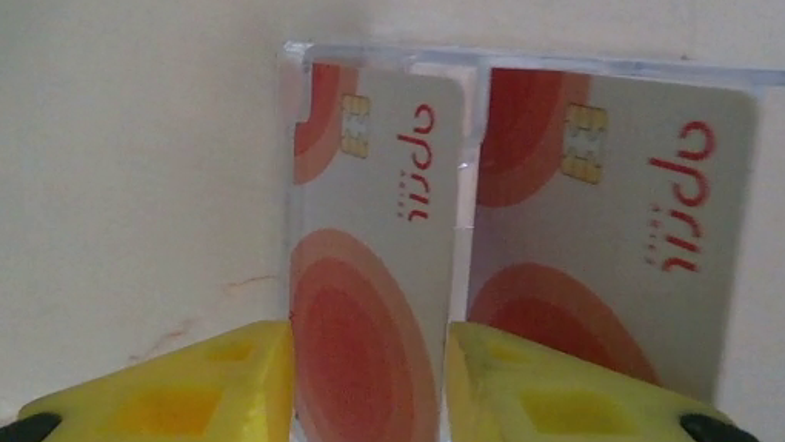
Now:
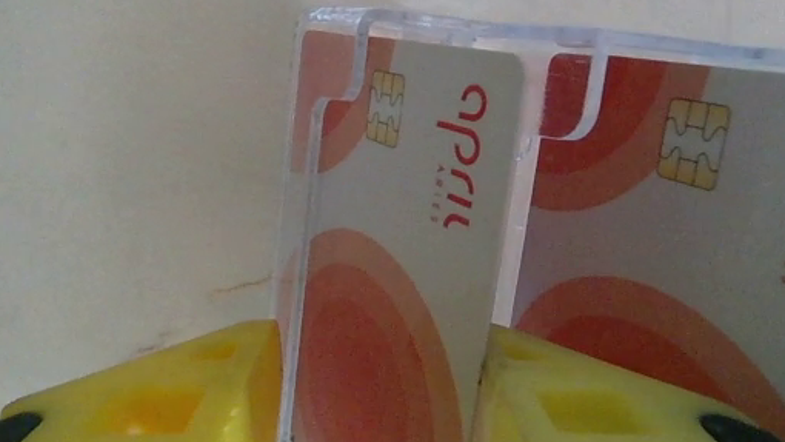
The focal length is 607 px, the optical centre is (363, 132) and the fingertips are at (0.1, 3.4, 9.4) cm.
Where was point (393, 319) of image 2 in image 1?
[376, 304]
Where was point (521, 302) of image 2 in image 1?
[472, 289]
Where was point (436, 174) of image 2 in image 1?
[399, 178]
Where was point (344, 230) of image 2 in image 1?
[329, 229]
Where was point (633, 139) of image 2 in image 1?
[543, 141]
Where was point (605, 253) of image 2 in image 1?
[532, 240]
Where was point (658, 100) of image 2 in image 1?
[557, 107]
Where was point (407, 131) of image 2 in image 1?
[374, 144]
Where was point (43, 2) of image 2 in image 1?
[78, 44]
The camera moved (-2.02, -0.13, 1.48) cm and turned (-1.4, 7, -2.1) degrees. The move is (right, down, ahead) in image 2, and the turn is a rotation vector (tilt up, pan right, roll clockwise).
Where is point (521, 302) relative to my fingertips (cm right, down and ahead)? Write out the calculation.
Same point in image 1: (472, 289)
Lens distortion: small
Without the rotation = (472, 289) rotated by (1.4, -7, 2.1) degrees = (391, 274)
Disparity in x = 391 - 521 = -130 px
Pixels from centre = 391 - 363 = 28 px
Depth = (focal length × move right - pixels from centre × move ahead) / disparity = (607 × (-2.02) - 28 × 1.48) / (-130) = (-1226.14 - 41.44) / (-130) = -1267.58 / (-130) = 9.8 cm
Right of the camera = (x - centre x) × depth / focal length = (521 - 363) × 9.8 / 607 = 2.6 cm
Down from the camera = (y - centre y) × depth / focal length = (302 - 132) × 9.8 / 607 = 2.7 cm
From the fingertips = (right, down, depth) - fingertips = (2.6, 2.7, 9.8) - (0.1, 3.4, 9.4) = (2.5, -0.7, 0.4) cm
Is that point where the fingertips would close? maybe
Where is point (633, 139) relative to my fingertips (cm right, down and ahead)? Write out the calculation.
Same point in image 1: (543, 141)
Lens distortion: small
Without the rotation = (543, 141) rotated by (1.4, -7, 2.1) degrees = (465, 131)
Disparity in x = 465 - 633 = -168 px
Pixels from centre = 465 - 363 = 102 px
Depth = (focal length × move right - pixels from centre × move ahead) / disparity = (607 × (-2.02) - 102 × 1.48) / (-168) = (-1226.14 - 150.96) / (-168) = -1377.1 / (-168) = 8.2 cm
Right of the camera = (x - centre x) × depth / focal length = (633 - 363) × 8.2 / 607 = 3.6 cm
Down from the camera = (y - centre y) × depth / focal length = (139 - 132) × 8.2 / 607 = 0.1 cm
From the fingertips = (right, down, depth) - fingertips = (3.6, 0.1, 8.2) - (0.1, 3.4, 9.4) = (3.5, -3.3, -1.2) cm
Is that point where the fingertips would close? no
